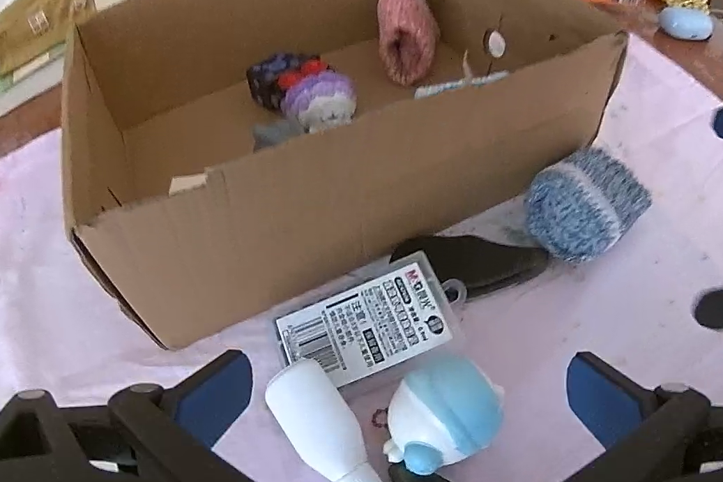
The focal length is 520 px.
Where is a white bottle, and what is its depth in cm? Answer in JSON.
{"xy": [318, 425], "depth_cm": 20.8}
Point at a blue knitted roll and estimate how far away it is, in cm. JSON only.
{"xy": [587, 205], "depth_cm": 26.3}
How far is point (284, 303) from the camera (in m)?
0.27
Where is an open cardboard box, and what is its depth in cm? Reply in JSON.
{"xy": [360, 198], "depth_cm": 23.7}
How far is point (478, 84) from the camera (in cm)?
22.0
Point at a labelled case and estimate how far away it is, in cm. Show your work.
Location: (371, 320)
Edge pixels: (347, 288), (386, 370)
Size in pixels = √((386 − 347)² + (370 − 288)²) = 91 px
Physical size ≈ 4.5 cm
Distance = focal length × physical size / size in pixels = 520 × 4.5 / 91 = 25.7 cm
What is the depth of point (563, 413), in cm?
23.4
